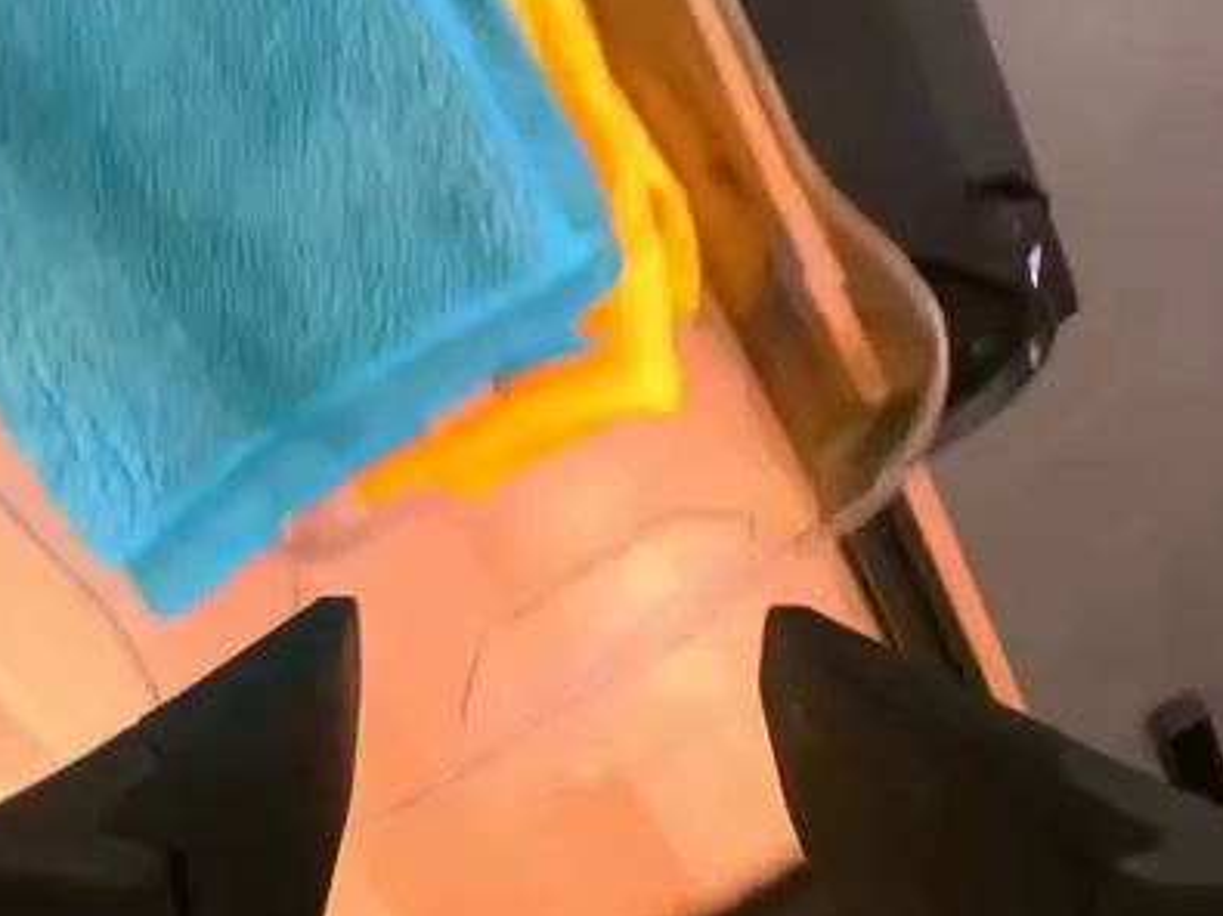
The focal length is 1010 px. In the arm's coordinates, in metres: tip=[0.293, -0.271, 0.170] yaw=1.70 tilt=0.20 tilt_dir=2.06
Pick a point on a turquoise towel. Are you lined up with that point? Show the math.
Turquoise towel: pixel (193, 159)
Going straight down, the gripper lands at: (419, 435)
Gap right in the picture: about -0.043 m
Gap up in the picture: about 0.056 m
Picture right, in the arm's axes = (cos(yaw), sin(yaw)) = (cos(1.70), sin(1.70)) = (-0.129, 0.992)
Picture up, in the arm's axes = (-sin(yaw), cos(yaw)) = (-0.992, -0.129)
Move = gap right * picture right + gap up * picture up = -0.043 * (-0.129, 0.992) + 0.056 * (-0.992, -0.129) = (-0.050, -0.050) m
New position = tip + move = (0.293, -0.271) + (-0.050, -0.050) = (0.243, -0.321) m
Length of the move = sqrt((-0.050)^2 + (-0.050)^2) = 0.071 m
Lined up (within 0.02 m)? 0.071 >= 0.02, so no
